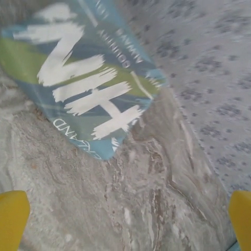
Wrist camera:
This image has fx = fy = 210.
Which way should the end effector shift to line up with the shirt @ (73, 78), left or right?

Left

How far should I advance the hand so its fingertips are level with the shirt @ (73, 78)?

0.215 m

